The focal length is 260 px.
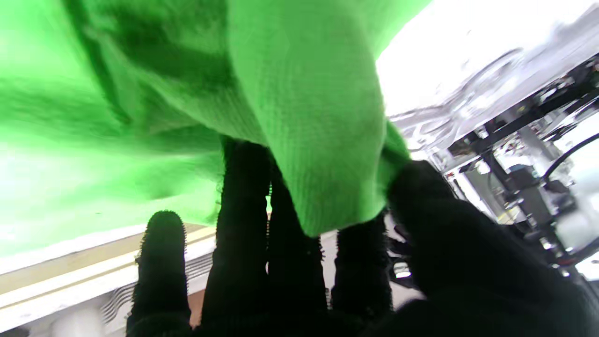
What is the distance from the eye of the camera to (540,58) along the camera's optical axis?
340mm

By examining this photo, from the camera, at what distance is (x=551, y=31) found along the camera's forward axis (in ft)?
0.85

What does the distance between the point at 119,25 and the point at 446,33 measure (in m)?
0.18

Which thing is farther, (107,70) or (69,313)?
(69,313)

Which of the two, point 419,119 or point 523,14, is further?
point 419,119

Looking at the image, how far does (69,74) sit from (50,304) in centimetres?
37.1

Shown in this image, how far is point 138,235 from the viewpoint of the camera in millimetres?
231

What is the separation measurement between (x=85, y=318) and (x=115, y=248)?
0.29 m

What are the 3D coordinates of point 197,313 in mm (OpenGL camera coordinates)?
(-178, -265, -478)

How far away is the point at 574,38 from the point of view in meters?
0.33

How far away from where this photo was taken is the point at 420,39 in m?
0.16

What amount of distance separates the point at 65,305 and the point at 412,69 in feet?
1.69

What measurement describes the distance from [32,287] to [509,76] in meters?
0.57

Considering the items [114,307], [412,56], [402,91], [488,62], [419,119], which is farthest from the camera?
[114,307]

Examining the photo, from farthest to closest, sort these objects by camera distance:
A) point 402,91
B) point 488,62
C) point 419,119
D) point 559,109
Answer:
point 559,109 > point 419,119 > point 488,62 > point 402,91

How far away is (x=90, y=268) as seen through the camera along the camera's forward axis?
21.2 centimetres

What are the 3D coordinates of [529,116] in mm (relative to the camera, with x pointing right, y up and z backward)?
(711, 168, -756)

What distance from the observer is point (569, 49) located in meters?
0.38

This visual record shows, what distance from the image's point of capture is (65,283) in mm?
216

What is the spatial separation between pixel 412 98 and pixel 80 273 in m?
0.34

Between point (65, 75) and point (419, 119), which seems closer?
point (65, 75)

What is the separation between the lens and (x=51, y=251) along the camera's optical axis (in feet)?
0.61

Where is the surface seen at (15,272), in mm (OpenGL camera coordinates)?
(-203, -74, -183)
